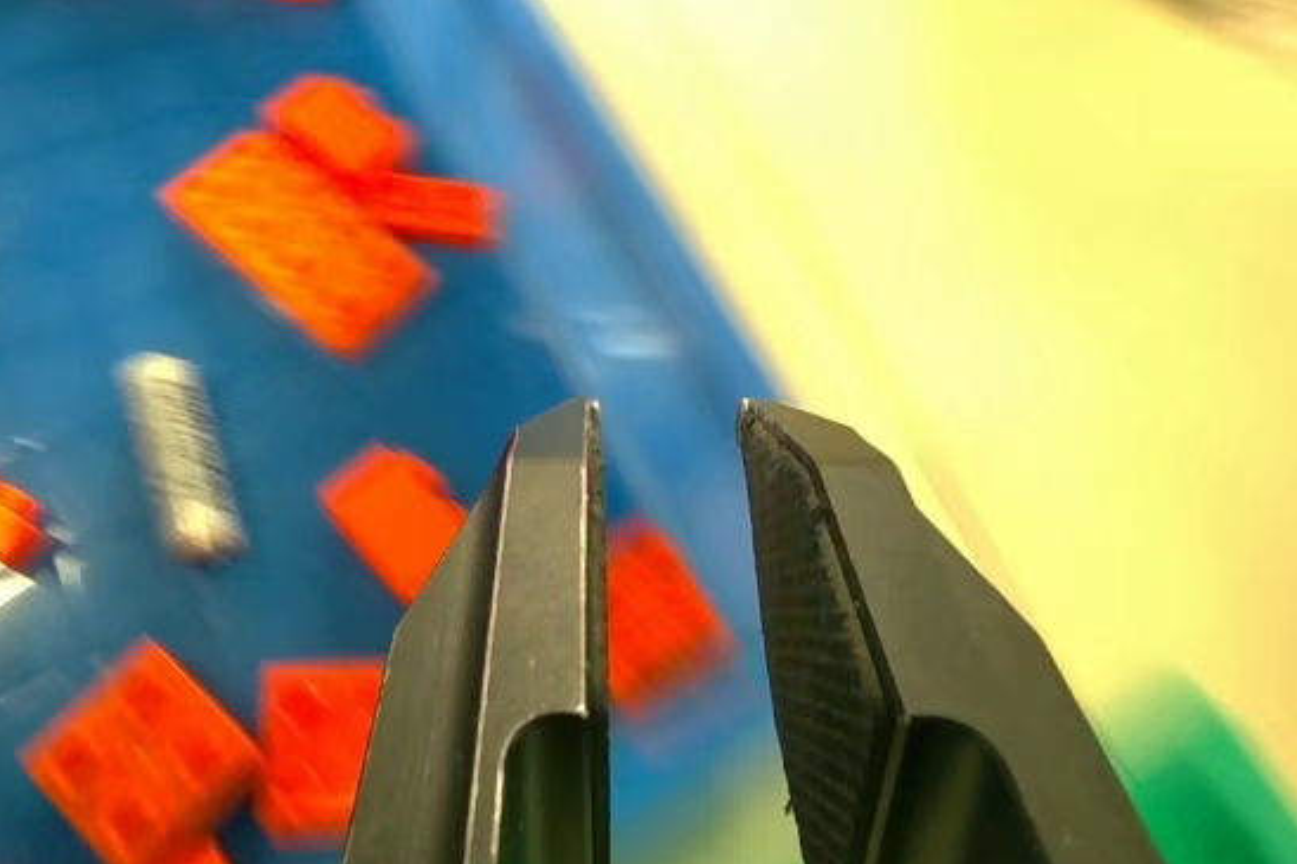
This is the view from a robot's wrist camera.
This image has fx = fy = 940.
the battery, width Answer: Maybe 17 mm.
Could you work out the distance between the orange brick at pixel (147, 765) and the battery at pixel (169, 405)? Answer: ~78 mm
